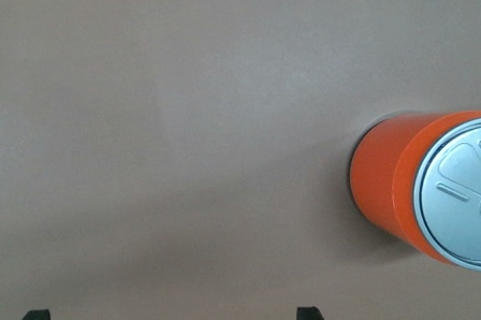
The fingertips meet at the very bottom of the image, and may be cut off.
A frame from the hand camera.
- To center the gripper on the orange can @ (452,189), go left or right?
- Right
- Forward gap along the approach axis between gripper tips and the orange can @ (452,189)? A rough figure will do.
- Approximately 27cm
